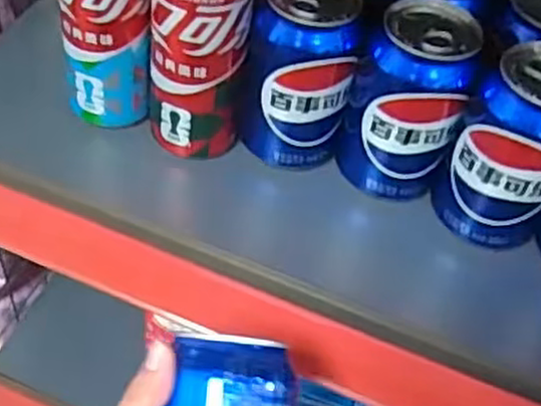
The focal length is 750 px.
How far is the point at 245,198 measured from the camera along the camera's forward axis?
0.53 meters

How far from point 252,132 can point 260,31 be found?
7.4 centimetres

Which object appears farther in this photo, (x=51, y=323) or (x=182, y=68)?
(x=51, y=323)

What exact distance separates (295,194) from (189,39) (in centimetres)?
14.7

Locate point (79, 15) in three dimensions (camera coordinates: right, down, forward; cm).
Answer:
(-11.0, -10.8, 42.3)

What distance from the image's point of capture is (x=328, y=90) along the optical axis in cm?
43.8

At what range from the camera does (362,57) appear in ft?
1.39

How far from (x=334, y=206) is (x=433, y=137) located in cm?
9.5

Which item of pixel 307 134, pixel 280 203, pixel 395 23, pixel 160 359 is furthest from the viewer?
pixel 280 203

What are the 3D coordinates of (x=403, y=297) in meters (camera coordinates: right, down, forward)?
(0.091, 0.065, 0.527)

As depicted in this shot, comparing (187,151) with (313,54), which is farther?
(187,151)

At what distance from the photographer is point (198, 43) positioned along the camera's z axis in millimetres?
405

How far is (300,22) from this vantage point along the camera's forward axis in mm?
412

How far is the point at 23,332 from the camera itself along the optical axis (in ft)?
2.57

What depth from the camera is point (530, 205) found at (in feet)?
1.42

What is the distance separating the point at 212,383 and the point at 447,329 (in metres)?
0.24

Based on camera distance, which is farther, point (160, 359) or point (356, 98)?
point (356, 98)

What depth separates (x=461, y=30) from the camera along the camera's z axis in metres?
0.41

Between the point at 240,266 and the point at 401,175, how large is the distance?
11.3 cm

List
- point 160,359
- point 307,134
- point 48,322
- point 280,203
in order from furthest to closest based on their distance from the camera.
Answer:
point 48,322 → point 280,203 → point 307,134 → point 160,359

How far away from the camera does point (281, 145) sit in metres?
0.48

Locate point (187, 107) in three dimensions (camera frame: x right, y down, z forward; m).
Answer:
(-0.050, -0.057, 0.444)
